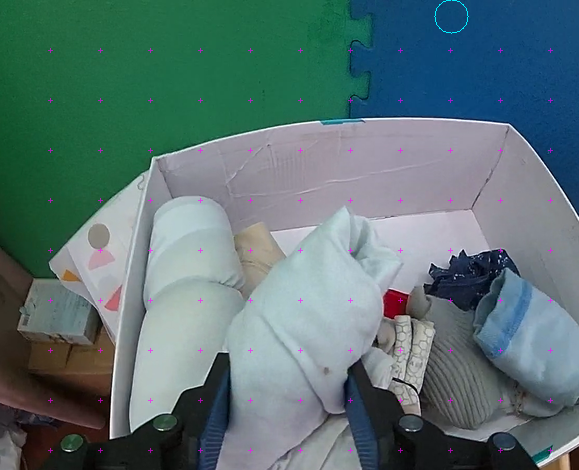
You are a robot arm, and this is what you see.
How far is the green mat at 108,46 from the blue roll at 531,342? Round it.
16 in.
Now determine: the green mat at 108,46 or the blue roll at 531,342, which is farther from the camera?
The green mat.
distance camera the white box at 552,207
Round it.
6 in.
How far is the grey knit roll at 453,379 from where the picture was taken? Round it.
5 in.
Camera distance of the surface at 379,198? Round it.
10 in.
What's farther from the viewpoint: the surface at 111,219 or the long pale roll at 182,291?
The surface at 111,219.
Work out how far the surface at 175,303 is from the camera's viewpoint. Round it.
5 in.
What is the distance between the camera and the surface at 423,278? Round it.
10 in.
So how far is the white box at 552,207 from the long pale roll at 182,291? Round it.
9 in.
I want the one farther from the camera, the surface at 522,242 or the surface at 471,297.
The surface at 522,242.
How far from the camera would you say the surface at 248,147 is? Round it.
8 in.
